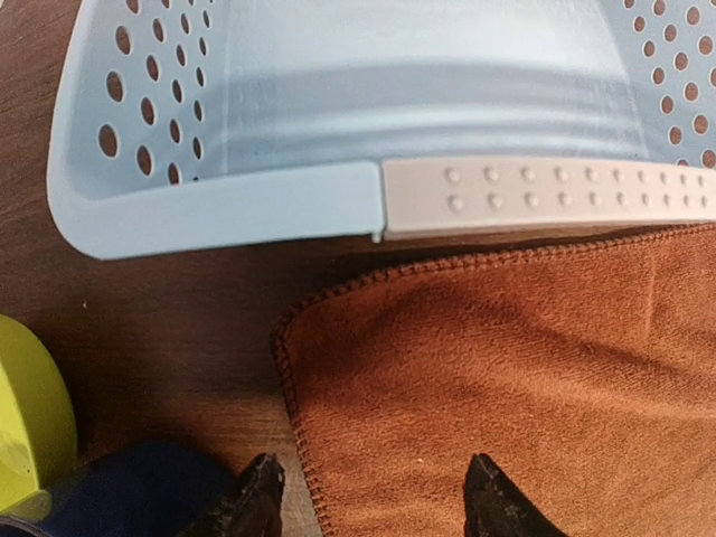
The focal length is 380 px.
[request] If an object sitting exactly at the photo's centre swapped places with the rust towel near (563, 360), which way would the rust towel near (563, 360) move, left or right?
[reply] Left
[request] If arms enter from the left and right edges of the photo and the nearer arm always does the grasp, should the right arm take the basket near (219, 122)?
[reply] No
